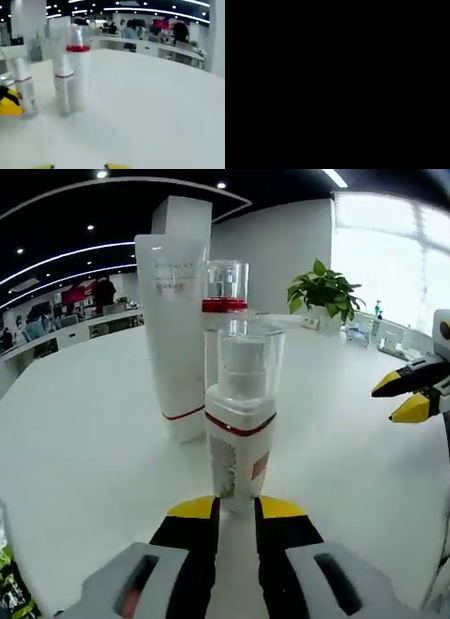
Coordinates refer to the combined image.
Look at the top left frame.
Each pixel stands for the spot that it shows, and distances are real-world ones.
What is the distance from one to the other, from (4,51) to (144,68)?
1.92 m

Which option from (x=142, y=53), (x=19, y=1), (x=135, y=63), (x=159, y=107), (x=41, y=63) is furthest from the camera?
(x=19, y=1)

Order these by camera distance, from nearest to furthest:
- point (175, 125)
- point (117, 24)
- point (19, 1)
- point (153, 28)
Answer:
1. point (175, 125)
2. point (19, 1)
3. point (153, 28)
4. point (117, 24)

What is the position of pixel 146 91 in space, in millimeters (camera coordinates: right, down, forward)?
(105, 20, 421)

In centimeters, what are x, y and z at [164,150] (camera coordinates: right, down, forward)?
(9.1, 10.3, 19.9)

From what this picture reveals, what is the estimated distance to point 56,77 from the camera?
0.24 m

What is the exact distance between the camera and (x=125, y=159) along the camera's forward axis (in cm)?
17.9

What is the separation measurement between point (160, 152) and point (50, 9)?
6.01m

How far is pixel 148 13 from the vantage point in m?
5.04

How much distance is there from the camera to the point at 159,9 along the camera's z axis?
4845mm

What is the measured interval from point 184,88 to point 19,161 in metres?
0.55

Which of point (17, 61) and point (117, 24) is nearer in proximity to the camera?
point (17, 61)

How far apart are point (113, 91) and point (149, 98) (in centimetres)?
10.6

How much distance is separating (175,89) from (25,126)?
1.558 feet

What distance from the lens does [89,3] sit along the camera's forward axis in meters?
5.16

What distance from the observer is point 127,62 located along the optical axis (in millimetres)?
801

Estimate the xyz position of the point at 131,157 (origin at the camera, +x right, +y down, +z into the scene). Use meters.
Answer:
(0.033, 0.105, 0.182)

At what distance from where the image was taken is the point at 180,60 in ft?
9.18

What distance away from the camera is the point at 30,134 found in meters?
0.20

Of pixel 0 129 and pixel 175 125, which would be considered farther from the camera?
pixel 175 125

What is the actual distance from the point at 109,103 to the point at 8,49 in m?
2.03

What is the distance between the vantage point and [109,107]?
1.027 ft

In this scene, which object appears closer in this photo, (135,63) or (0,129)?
(0,129)
